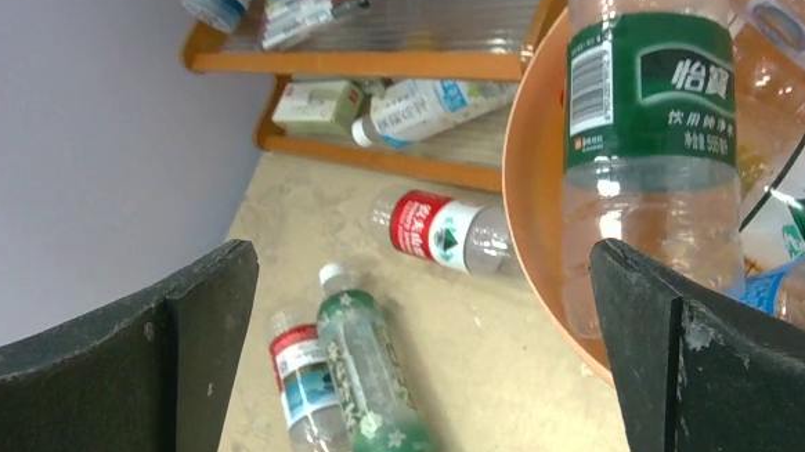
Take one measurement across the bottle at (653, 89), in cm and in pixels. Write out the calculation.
True size ~ 5.9 cm
Edge pixels: (568, 92), (734, 87)
Size in the image = sqrt((734 - 568)**2 + (92 - 87)**2) = 166 px
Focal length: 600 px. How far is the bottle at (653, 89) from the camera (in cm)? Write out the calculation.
Distance = focal length * true size / size in the image = 600 * 5.9 / 166 = 21.3 cm
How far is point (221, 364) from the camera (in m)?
0.125
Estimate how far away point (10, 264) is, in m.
0.644
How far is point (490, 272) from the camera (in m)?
0.514
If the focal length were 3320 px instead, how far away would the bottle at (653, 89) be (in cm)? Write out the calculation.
Distance = focal length * true size / size in the image = 3320 * 5.9 / 166 = 118.0 cm
